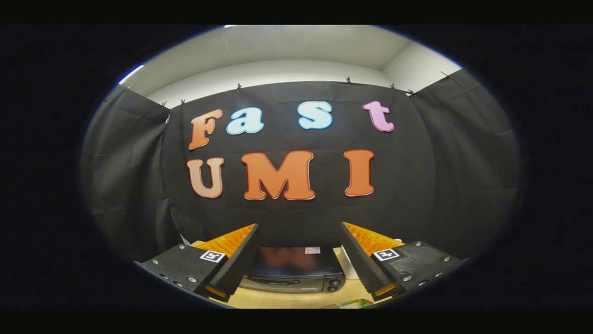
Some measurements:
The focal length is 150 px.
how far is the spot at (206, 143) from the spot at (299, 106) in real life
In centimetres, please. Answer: Roughly 59 cm.
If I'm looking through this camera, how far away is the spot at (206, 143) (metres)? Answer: Close to 0.80 m.
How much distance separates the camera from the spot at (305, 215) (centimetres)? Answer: About 62 cm from the camera.
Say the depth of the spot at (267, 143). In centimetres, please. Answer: The depth is 70 cm.
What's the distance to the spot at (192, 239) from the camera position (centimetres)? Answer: I'd estimate 72 cm.
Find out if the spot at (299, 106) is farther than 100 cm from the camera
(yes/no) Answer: No
